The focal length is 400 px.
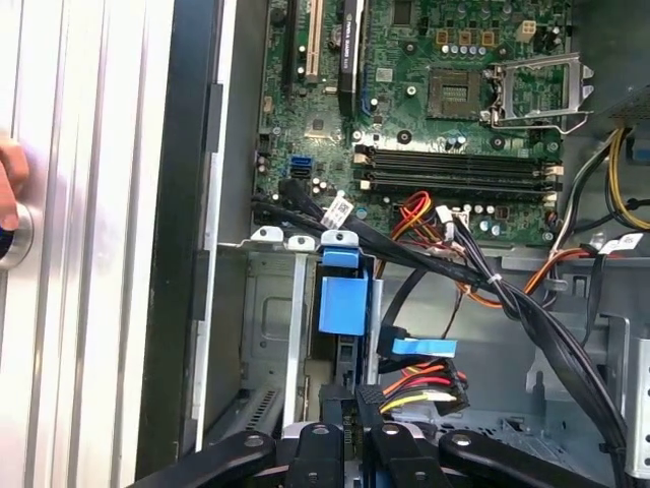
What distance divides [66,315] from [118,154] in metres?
0.153

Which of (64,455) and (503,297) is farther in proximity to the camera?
(64,455)

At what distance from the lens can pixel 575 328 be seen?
0.859 ft

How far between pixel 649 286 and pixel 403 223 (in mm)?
139

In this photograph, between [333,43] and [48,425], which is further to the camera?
[48,425]

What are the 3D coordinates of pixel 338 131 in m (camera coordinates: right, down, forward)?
(0.013, -0.096, 0.331)

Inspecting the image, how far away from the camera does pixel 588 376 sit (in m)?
0.220

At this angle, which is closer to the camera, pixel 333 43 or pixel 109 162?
pixel 333 43

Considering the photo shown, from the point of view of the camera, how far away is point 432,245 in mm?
270

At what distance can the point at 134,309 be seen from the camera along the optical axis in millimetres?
357

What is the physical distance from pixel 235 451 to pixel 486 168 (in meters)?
0.286

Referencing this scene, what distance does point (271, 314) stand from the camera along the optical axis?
34.4 cm

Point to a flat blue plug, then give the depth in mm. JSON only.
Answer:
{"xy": [421, 349], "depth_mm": 175}

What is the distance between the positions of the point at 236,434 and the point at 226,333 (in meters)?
0.187

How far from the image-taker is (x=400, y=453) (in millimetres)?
101

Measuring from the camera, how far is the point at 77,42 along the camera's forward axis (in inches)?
14.42

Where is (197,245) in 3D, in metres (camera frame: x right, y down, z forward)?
(-0.056, -0.001, 0.180)

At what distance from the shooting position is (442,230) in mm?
274
